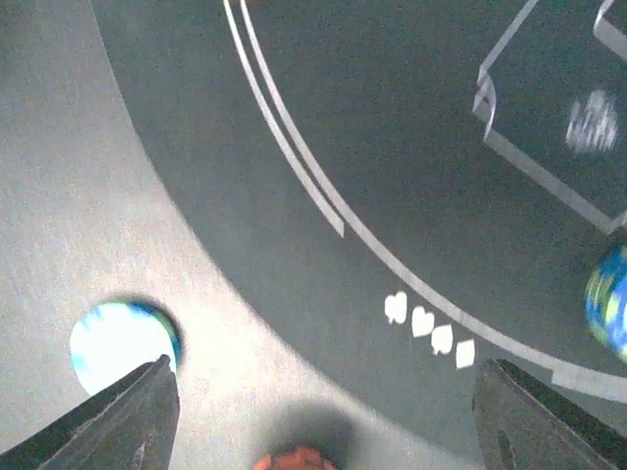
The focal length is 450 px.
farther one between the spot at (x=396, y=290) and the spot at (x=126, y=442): spot at (x=396, y=290)
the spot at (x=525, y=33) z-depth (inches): 5.8
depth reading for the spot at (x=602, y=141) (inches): 6.1
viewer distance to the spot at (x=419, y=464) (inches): 7.1
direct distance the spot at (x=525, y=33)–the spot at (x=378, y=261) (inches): 3.7
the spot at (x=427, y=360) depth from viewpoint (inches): 6.7
